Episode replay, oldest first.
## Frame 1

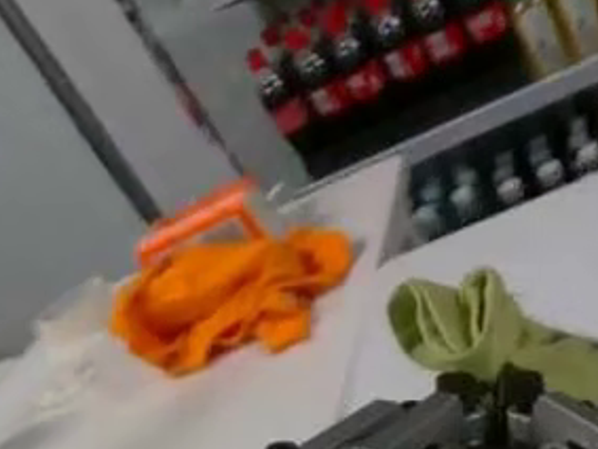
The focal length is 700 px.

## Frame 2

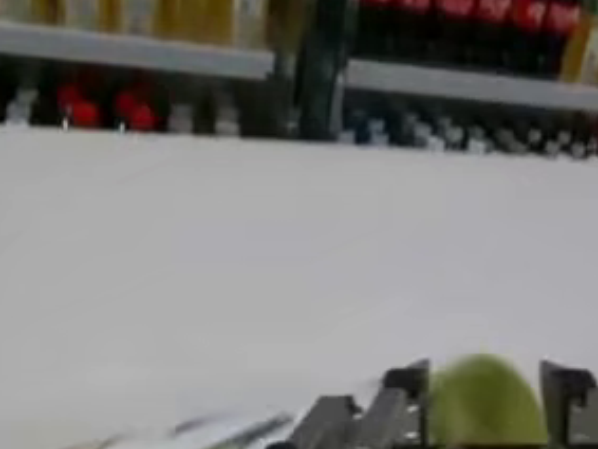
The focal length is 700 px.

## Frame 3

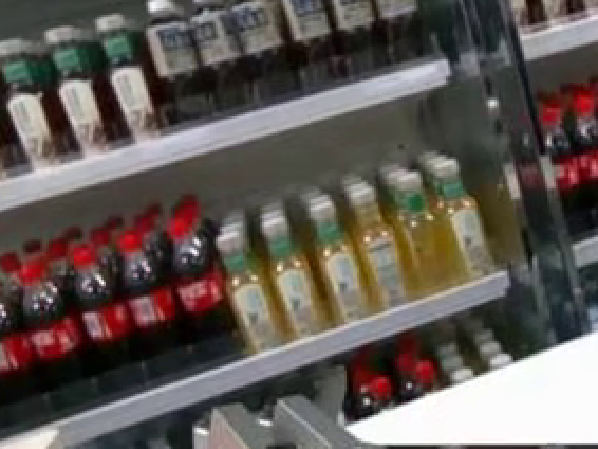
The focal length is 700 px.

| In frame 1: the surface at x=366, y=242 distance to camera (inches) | 29.3 |
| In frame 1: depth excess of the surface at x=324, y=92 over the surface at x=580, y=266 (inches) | 25.2 |
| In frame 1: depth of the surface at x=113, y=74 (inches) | 66.1 |
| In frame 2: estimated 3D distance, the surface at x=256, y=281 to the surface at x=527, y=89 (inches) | 35.8 |
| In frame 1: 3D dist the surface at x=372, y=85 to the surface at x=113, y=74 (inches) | 30.9 |
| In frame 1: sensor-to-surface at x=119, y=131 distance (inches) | 69.9 |
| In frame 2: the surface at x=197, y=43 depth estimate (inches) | 41.0 |
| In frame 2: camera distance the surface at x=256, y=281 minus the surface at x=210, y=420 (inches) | 3.9 |
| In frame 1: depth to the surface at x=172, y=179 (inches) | 71.2 |
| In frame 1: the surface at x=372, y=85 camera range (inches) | 43.5 |
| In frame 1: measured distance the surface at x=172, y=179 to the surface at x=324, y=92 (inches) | 30.1 |
